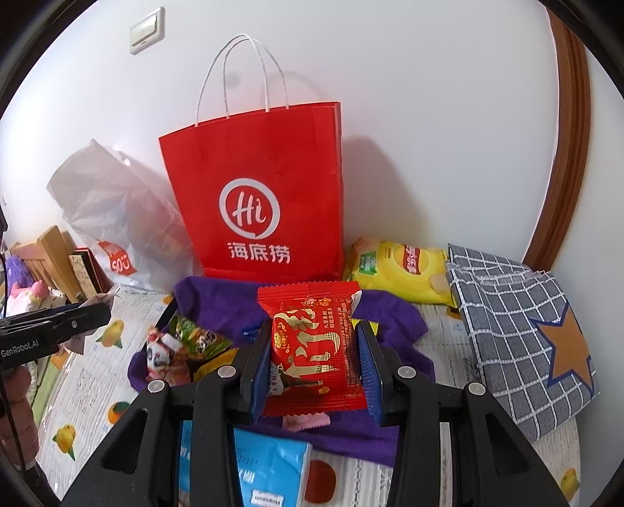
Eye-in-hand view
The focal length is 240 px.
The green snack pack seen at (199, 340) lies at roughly 27.3cm from the camera.
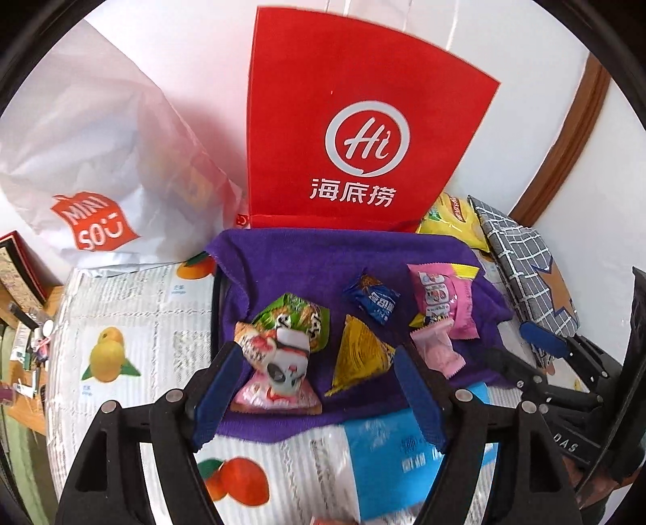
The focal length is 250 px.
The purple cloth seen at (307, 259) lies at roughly 29.7cm from the camera.
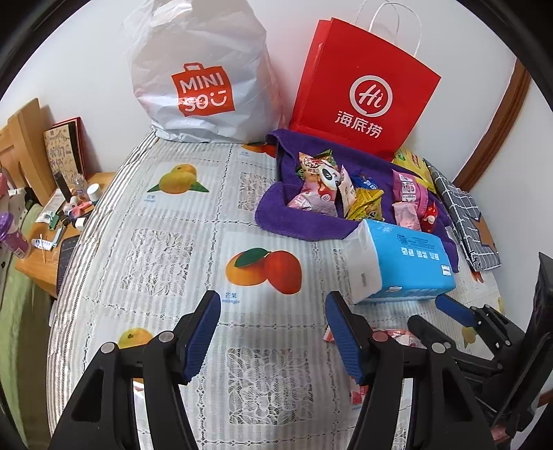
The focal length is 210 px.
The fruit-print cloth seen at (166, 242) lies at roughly 21.9cm from the camera.
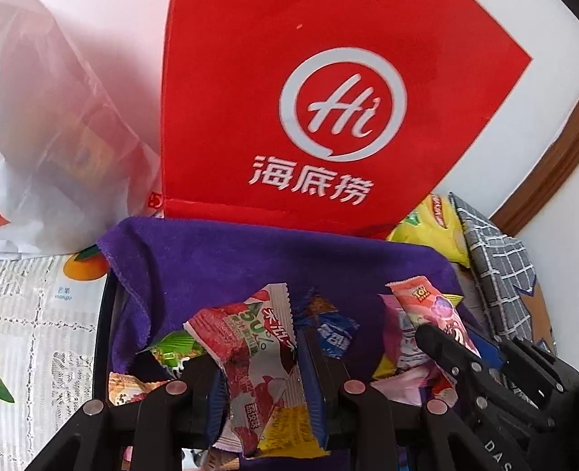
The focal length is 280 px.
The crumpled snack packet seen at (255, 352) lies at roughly 9.9cm from the camera.
